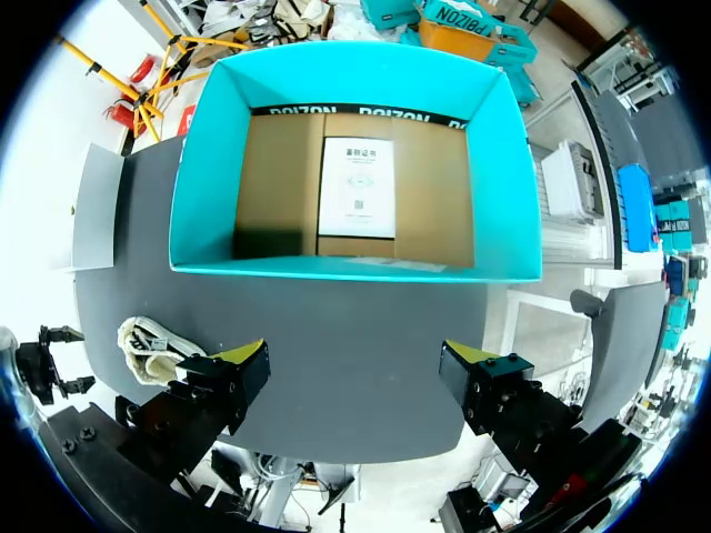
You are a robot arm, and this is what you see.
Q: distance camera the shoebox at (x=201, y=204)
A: It's 24.1 centimetres away.
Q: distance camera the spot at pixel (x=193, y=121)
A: It's 18.9 centimetres away.
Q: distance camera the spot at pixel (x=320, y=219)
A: It's 34.4 centimetres away.
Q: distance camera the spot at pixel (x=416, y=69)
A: It's 22.7 centimetres away.
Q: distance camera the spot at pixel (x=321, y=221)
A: It's 34.4 centimetres away.
